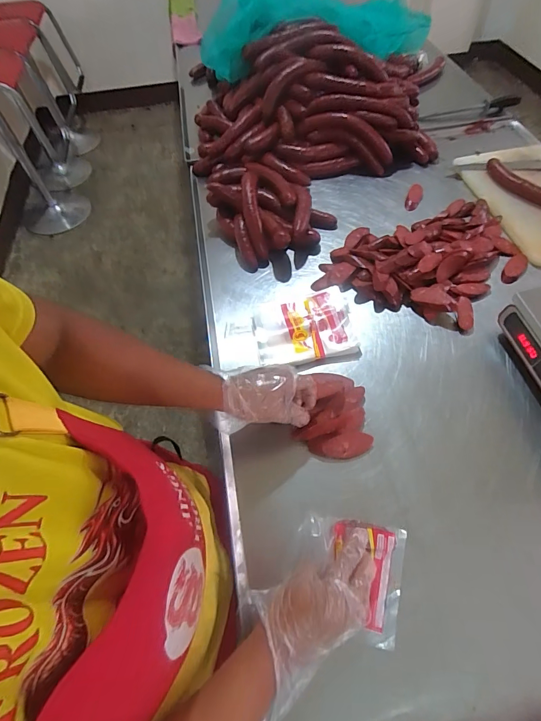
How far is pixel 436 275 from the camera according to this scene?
807 millimetres

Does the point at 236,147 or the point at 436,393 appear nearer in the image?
the point at 436,393

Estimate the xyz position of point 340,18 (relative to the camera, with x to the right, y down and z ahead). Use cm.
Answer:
(23.6, -113.8, 112.9)

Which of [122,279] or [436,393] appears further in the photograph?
[122,279]

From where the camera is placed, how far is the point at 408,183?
3.357 ft

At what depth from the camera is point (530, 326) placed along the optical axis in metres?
0.66

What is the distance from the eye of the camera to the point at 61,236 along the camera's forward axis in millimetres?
2166

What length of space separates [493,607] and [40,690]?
55.1 cm

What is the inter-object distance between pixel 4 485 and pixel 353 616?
45.4 cm

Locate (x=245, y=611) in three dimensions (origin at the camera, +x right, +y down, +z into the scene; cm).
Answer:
(-2.8, 33.6, 55.1)

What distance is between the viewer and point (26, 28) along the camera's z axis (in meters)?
1.79

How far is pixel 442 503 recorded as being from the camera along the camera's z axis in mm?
619

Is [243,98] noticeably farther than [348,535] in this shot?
Yes

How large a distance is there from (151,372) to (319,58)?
1050mm

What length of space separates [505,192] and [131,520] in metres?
1.11

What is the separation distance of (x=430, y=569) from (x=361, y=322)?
459mm

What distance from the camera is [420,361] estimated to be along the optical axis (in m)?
0.75

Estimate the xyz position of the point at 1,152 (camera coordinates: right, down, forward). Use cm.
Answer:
(-143.8, -114.1, 208.3)

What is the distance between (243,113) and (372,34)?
57.2cm

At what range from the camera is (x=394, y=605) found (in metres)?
0.55

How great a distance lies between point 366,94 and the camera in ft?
3.17

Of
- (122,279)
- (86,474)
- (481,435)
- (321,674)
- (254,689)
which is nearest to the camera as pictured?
(86,474)

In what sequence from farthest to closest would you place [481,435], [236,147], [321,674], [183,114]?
1. [183,114]
2. [236,147]
3. [481,435]
4. [321,674]
